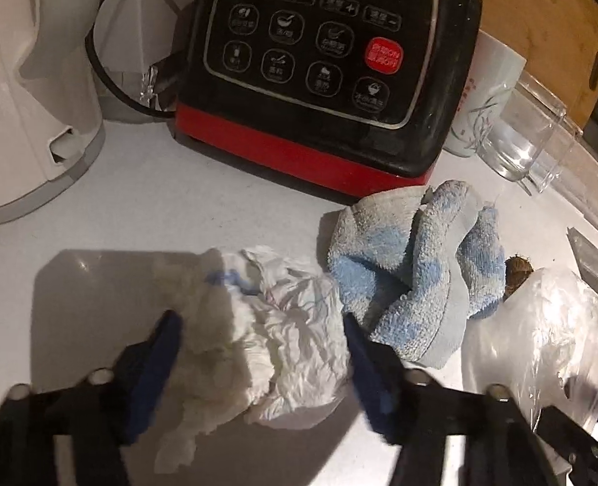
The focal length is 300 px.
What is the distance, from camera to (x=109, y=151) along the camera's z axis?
0.613ft

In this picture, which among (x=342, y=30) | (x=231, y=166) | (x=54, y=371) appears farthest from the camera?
(x=231, y=166)

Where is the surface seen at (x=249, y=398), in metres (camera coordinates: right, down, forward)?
(-0.016, 0.055, 0.095)

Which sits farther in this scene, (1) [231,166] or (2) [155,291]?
(1) [231,166]

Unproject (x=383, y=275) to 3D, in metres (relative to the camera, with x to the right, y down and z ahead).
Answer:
(0.046, 0.018, 0.159)

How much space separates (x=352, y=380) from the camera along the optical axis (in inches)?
3.84

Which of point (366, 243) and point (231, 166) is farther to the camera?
point (231, 166)

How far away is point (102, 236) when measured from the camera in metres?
0.14

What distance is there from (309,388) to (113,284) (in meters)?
0.11

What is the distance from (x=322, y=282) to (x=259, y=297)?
0.03 metres

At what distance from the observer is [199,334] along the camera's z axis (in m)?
0.11

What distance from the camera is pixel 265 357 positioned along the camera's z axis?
10.2 cm

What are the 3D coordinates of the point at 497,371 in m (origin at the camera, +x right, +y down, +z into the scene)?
(0.128, 0.078, 0.146)

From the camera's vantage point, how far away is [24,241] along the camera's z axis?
127 mm

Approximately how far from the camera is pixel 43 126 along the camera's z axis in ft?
0.38

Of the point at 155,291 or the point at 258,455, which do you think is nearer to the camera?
the point at 258,455

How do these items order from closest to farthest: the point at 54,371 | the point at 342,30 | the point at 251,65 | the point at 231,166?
the point at 54,371 → the point at 342,30 → the point at 251,65 → the point at 231,166

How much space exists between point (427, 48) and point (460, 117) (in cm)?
16.7

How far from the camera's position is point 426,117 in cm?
14.6

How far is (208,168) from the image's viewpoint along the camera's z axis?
0.633 feet

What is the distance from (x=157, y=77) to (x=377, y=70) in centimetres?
17.8

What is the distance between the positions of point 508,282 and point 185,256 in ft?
0.68

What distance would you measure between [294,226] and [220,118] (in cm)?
8.1
